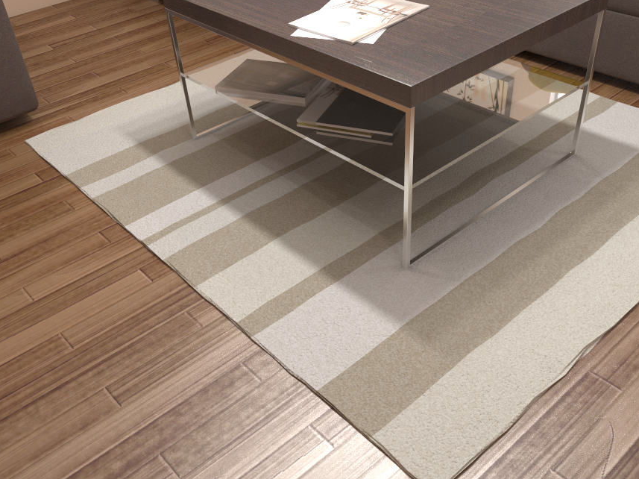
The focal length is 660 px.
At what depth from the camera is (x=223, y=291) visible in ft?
6.01

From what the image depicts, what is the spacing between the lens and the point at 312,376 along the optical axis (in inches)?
61.8

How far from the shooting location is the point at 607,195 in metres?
2.08

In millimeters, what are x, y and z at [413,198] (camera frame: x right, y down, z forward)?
(303, -131, 2137)

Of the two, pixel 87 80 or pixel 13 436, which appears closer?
pixel 13 436

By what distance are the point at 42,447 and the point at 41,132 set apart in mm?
1588

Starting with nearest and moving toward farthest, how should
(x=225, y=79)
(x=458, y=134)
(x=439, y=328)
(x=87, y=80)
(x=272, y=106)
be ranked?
(x=439, y=328) < (x=458, y=134) < (x=272, y=106) < (x=225, y=79) < (x=87, y=80)

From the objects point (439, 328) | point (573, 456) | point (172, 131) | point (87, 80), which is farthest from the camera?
point (87, 80)

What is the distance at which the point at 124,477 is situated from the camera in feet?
4.58

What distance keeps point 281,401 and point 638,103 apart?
6.23 feet

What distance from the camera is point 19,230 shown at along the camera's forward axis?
2142mm

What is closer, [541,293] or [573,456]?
[573,456]

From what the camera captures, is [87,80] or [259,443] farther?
[87,80]

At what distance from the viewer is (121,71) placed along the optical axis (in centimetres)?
311

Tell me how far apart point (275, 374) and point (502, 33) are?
105 centimetres

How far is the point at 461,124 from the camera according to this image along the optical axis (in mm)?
1956

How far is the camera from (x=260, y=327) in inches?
67.4

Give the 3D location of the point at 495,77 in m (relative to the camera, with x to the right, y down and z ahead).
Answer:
(0.58, -0.53, 2.19)

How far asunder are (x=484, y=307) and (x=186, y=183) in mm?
1116

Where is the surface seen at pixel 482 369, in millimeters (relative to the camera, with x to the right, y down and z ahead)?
(385, 307, 1554)

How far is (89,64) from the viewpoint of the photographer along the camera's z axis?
10.5 ft

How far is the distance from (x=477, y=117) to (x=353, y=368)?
2.88 ft

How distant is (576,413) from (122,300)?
120cm
